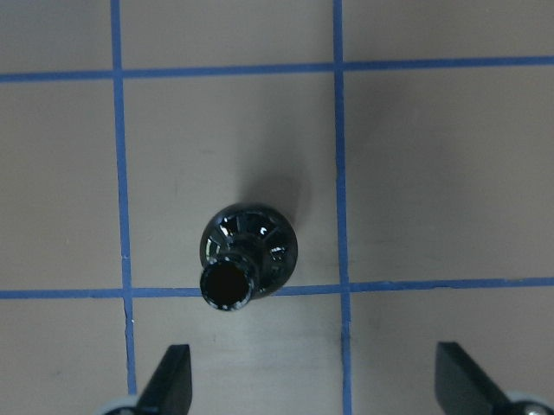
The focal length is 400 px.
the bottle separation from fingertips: 0.055 meters
